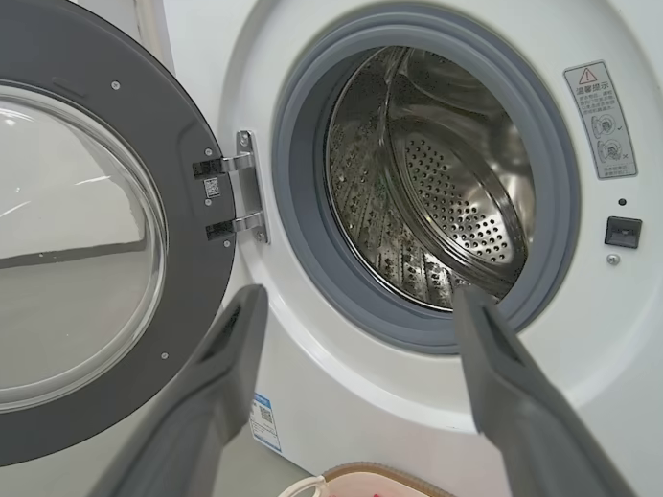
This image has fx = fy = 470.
Operator: Does the camera see the surface at column 99, row 40 from a shorter distance than the surface at column 582, row 6?
Robot: no
Operator: How far does the surface at column 615, row 253 lie from the point of view of this shot? Tell me briefly.
Robot: That's 13.5 in.
Operator: Along the viewing direction, how far away is the surface at column 520, row 297? Tell me briefly.
Robot: It's about 15.8 in away.
Operator: Is the surface at column 340, row 247 further away from the camera than the surface at column 346, row 53?
Robot: yes
